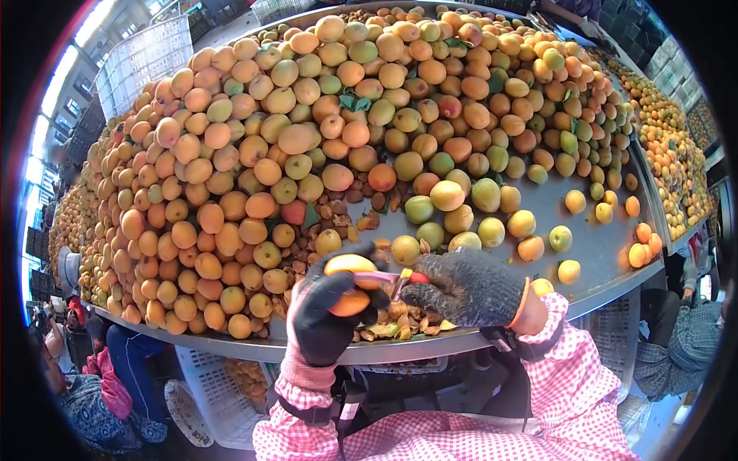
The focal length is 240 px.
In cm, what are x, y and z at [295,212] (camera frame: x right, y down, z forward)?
(-13.2, -4.2, 37.1)

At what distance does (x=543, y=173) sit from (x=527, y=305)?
307mm

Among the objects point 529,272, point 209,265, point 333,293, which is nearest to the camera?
point 333,293

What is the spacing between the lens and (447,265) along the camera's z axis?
0.202m

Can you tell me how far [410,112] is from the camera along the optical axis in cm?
34.8

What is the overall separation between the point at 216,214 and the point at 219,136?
0.398 ft

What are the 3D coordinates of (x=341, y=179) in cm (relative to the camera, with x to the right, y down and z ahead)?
(-5.5, -9.3, 36.9)

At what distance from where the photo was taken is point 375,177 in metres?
0.367

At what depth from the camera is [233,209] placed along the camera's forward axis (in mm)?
329

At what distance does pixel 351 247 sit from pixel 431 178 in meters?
0.186

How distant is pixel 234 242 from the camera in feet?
1.084

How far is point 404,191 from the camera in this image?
0.389 meters

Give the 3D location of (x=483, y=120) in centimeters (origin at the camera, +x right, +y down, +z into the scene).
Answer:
(18.7, -20.4, 34.1)

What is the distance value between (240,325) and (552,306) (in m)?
0.430

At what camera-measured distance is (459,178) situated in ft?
1.135

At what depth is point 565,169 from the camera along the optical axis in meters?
0.366

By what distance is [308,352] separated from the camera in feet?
0.659

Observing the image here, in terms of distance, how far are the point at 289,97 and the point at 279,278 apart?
290mm

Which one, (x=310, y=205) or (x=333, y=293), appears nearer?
(x=333, y=293)

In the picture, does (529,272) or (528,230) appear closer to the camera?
(528,230)

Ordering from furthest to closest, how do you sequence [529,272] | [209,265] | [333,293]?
[529,272]
[209,265]
[333,293]

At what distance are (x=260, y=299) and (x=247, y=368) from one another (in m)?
0.521

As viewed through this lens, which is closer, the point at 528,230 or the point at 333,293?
the point at 333,293
